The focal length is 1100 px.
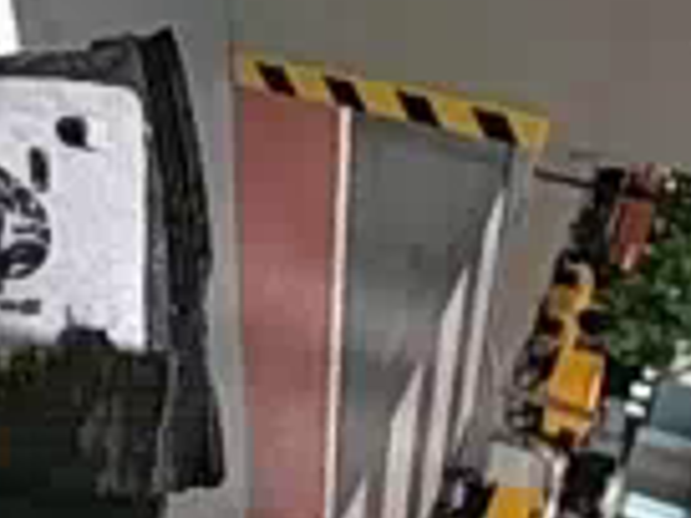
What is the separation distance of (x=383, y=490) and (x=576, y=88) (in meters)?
4.370

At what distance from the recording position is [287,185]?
3.579m

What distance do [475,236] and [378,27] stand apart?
4.179 meters

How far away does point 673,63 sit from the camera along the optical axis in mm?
2449

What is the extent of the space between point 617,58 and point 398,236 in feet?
8.882

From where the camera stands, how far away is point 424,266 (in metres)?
5.782

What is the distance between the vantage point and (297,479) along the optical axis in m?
4.755

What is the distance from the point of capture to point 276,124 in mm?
3323

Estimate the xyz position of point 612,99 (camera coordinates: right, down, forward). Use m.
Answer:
(0.572, -0.356, 2.542)

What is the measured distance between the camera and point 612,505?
894.0 centimetres

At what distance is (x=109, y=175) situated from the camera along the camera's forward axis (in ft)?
0.631

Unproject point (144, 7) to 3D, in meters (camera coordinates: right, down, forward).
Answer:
(-0.433, -0.542, 2.314)

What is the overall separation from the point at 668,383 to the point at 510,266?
79.25 inches

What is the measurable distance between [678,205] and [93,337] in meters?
8.977

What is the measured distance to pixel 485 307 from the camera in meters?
7.748

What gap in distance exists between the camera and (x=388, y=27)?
8.672 feet

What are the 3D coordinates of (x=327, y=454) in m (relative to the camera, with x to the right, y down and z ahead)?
(-0.101, 0.889, 5.110)

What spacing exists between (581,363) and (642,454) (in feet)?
2.923
